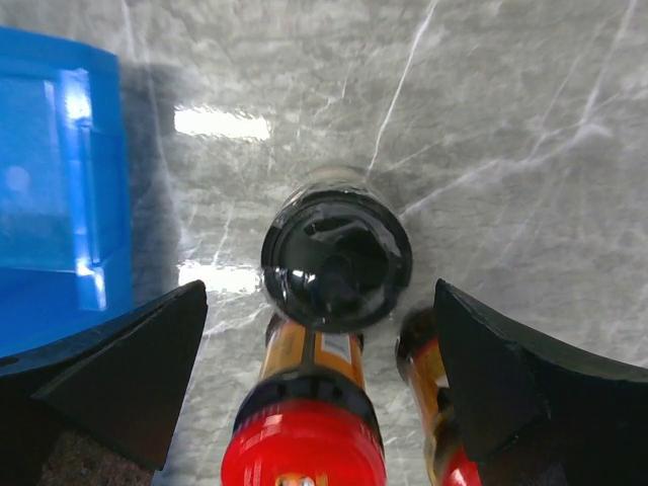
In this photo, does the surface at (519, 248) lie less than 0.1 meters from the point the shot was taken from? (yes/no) no
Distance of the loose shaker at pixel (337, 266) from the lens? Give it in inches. 6.1 inches
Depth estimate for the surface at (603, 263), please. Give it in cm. 27.4 centimeters
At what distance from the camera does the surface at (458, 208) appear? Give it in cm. 26.4 centimeters
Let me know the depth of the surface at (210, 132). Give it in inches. 9.9 inches
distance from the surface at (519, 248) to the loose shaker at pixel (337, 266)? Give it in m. 0.172 meters
